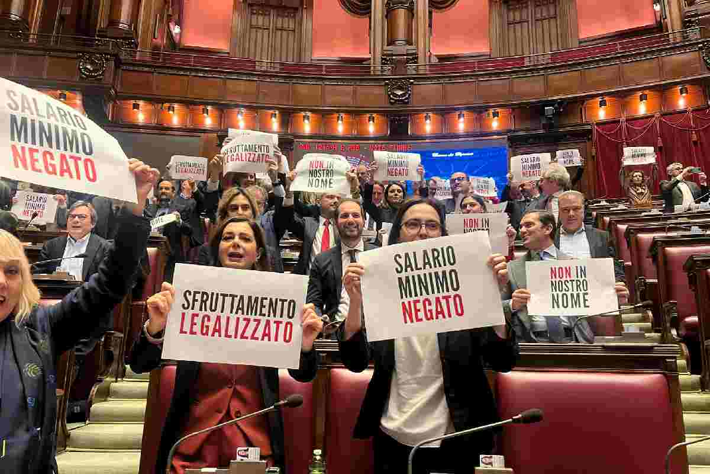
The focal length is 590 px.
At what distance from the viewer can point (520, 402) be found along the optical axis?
2.08 m

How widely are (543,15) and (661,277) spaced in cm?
1155

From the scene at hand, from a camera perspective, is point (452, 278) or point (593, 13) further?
point (593, 13)

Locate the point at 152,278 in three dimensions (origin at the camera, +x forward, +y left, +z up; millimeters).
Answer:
(4492, 1538, -312)

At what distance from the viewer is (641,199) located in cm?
812

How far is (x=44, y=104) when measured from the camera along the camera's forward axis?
1837 millimetres

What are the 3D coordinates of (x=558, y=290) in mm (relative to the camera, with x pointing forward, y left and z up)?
(2637, -905, -239)

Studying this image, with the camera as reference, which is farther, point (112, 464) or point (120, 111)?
point (120, 111)

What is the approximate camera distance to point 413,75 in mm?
12055

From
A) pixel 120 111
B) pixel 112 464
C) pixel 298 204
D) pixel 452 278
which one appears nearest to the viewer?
pixel 452 278

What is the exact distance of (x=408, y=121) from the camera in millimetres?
11984

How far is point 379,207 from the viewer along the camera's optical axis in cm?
568

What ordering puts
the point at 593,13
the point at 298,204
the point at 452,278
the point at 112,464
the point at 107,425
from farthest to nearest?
the point at 593,13
the point at 298,204
the point at 107,425
the point at 112,464
the point at 452,278

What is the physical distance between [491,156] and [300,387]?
10164mm

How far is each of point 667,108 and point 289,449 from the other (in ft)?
36.0

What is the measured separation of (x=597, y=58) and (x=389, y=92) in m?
3.99

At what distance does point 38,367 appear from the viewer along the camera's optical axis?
153 centimetres

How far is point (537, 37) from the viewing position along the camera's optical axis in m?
14.1

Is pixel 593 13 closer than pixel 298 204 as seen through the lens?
No

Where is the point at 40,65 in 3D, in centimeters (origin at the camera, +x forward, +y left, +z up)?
(1097, 583, 317)

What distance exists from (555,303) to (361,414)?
3.81 ft

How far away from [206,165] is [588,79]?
7.86 meters

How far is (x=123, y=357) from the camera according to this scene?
395 centimetres
